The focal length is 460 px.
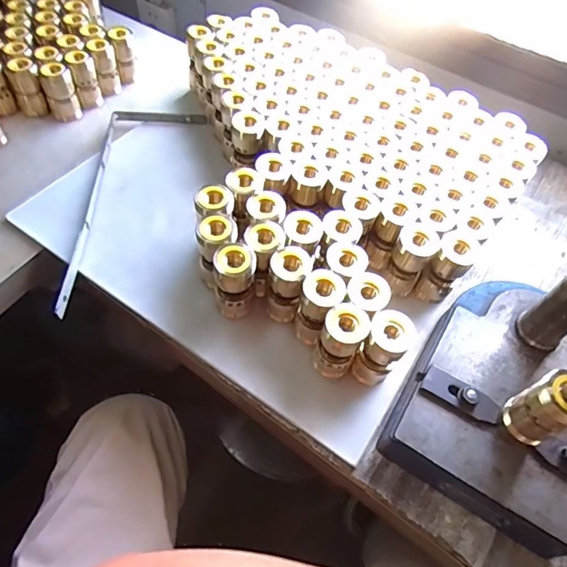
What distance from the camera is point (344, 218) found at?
1.607 ft

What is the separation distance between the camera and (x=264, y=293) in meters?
0.529

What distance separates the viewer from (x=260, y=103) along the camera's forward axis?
597 mm

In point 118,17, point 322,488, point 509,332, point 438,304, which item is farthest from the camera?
point 322,488

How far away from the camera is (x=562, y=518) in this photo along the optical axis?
39.1 centimetres

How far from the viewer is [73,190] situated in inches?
23.17

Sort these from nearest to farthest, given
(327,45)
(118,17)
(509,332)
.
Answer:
1. (509,332)
2. (327,45)
3. (118,17)

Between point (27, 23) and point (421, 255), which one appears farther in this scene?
point (27, 23)

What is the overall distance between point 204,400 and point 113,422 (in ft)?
1.936

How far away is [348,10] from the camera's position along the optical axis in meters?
0.825

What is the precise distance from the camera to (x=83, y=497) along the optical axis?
0.520 meters

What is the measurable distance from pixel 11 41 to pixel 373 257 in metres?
0.605

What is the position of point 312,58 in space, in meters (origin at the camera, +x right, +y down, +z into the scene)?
(0.041, -0.322, 0.657)

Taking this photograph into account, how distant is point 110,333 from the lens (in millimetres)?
1123

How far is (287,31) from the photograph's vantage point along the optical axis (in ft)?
2.278

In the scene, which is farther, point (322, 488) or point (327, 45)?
point (322, 488)

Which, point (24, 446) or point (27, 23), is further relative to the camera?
point (24, 446)

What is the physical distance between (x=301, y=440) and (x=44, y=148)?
0.518 m

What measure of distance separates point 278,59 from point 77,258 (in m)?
0.387

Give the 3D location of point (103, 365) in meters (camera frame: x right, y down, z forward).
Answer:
(-0.444, 0.202, 1.137)

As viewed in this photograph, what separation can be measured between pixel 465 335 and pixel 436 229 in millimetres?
117

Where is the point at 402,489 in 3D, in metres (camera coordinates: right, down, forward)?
(0.114, 0.197, 0.440)

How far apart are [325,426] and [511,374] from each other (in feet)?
0.636
